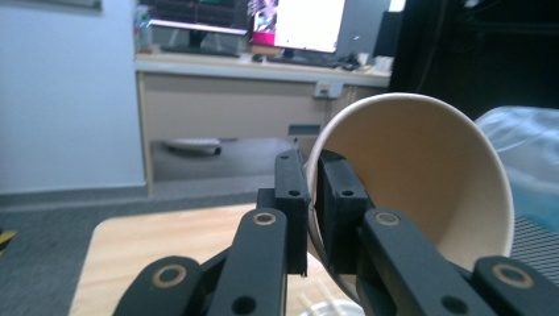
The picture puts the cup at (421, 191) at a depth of 16 cm.
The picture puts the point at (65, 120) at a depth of 128 cm.
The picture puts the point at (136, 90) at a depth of 133 cm.
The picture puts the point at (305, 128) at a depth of 175 cm.
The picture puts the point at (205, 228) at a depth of 49 cm.
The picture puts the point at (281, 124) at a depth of 169 cm.
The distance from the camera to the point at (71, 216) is 135 cm.
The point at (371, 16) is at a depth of 259 cm.
